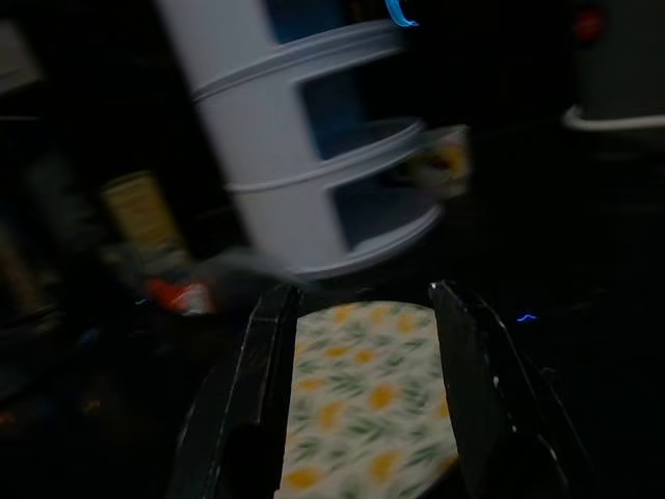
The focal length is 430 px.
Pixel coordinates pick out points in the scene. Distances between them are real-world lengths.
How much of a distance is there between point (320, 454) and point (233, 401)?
193mm

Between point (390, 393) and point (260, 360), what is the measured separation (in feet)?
0.689

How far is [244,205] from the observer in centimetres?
48.1

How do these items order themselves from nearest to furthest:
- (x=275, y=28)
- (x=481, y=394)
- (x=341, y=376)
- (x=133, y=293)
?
(x=481, y=394), (x=341, y=376), (x=275, y=28), (x=133, y=293)

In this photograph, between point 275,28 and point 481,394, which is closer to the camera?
point 481,394

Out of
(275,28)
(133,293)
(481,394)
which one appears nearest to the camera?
(481,394)

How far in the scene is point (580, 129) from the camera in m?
0.521

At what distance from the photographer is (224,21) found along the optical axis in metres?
0.380

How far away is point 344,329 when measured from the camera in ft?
1.144

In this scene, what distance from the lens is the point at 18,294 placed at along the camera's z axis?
489mm

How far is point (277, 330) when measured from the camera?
82 millimetres

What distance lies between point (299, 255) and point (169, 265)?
0.743ft

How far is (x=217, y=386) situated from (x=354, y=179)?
14.76 inches

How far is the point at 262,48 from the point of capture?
0.390 meters

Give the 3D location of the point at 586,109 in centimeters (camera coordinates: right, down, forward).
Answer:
(31.3, -16.7, 52.1)

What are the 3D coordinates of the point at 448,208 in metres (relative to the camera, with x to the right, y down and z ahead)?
(0.147, -0.047, 0.545)

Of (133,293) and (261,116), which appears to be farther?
(133,293)

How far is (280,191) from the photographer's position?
436 millimetres

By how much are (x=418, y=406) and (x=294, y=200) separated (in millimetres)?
252

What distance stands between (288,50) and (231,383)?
15.05 inches

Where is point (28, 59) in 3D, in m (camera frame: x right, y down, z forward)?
(-0.411, -0.248, 0.570)

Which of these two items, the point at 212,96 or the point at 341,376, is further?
the point at 212,96

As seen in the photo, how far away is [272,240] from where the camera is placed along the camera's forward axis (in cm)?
47.1
